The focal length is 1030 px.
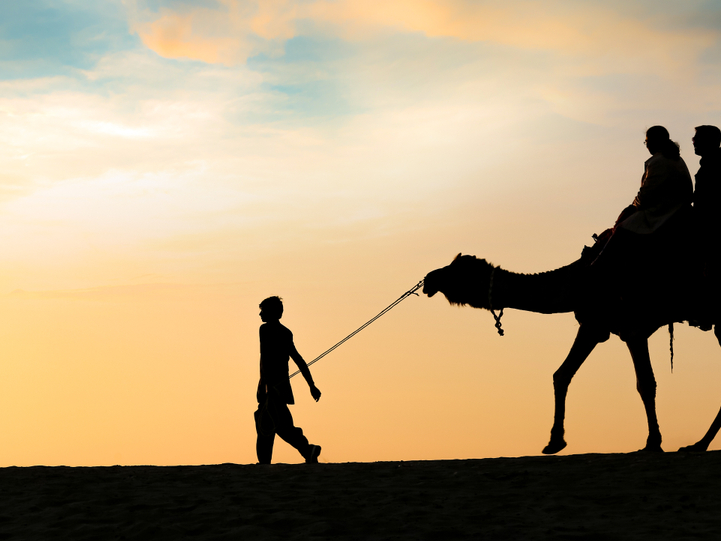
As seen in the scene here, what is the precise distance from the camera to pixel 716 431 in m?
11.8

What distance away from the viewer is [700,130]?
40.0ft

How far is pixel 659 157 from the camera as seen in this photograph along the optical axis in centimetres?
1223

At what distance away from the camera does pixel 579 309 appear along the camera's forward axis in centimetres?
1248

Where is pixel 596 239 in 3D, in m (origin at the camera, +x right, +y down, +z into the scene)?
(2.98, -0.39, 12.87)

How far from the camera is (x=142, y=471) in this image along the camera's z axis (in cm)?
1333

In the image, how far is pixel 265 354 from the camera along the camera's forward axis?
15011mm

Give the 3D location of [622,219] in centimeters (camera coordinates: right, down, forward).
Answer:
(322, -63, 1251)

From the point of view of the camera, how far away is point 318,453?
15173 millimetres

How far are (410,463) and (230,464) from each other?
2.59 metres

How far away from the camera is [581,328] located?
12369 mm

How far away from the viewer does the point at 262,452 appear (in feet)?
49.2

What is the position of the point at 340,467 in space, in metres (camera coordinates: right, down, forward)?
(-0.24, 2.40, 12.57)
